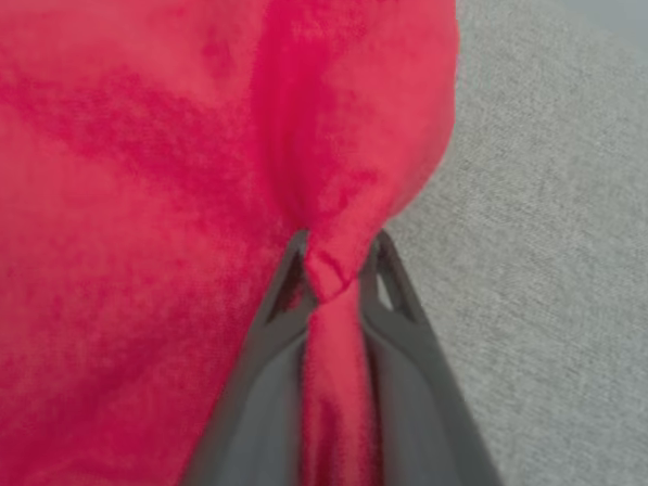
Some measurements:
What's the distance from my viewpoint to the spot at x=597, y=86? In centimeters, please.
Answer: The spot at x=597, y=86 sits about 21.7 centimeters away.
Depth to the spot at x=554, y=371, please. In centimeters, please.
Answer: Maybe 15.6 centimeters.
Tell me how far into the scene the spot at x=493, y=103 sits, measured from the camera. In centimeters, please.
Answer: Its depth is about 19.0 centimeters.
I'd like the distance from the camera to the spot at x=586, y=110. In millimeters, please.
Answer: I'd estimate 207 millimeters.
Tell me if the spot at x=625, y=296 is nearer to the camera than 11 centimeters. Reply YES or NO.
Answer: NO
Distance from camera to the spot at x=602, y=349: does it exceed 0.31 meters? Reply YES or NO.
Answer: NO
